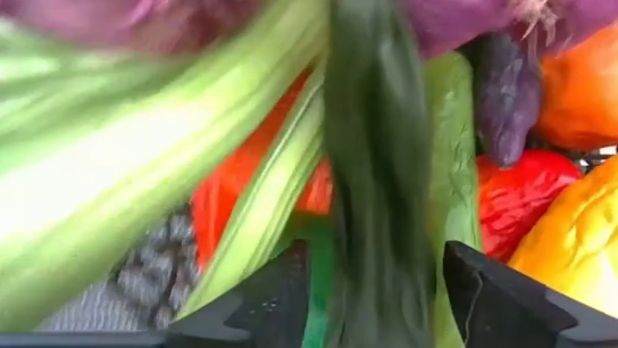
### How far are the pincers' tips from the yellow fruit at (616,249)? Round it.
Distance is 3 inches.

